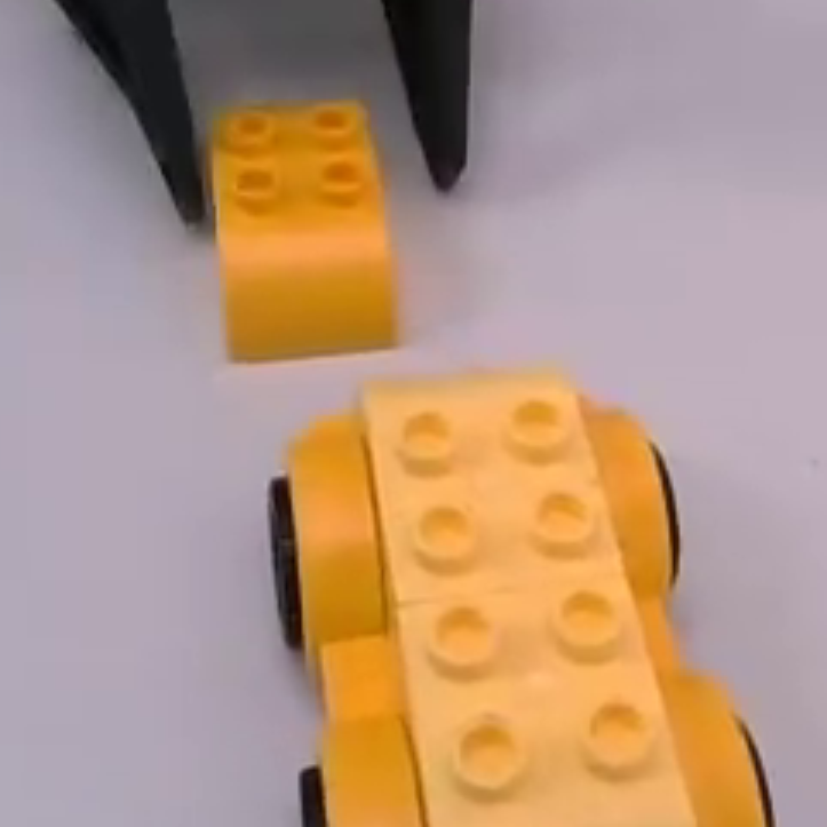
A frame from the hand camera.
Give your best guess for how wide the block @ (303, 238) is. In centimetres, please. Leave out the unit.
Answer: 3.1
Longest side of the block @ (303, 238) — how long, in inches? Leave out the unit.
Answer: 1.9
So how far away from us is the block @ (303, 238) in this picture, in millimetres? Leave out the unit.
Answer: 243
